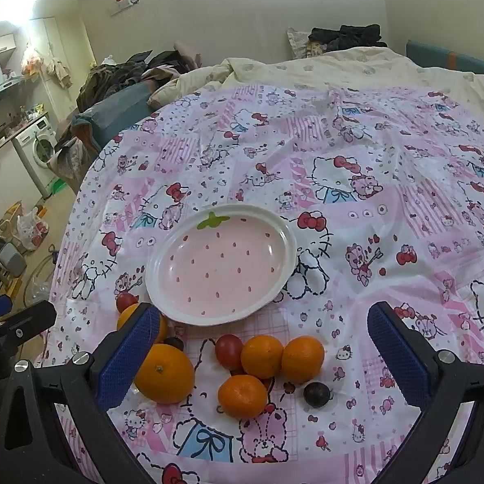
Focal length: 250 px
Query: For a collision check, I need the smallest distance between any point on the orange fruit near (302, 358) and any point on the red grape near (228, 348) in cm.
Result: 4
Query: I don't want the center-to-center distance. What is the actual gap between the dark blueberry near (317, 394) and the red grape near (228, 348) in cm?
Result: 7
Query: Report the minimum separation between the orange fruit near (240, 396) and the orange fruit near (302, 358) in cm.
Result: 2
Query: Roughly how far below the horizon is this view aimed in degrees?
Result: 47
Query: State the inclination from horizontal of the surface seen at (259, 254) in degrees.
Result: 7
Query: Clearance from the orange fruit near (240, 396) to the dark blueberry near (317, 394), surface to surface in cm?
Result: 3
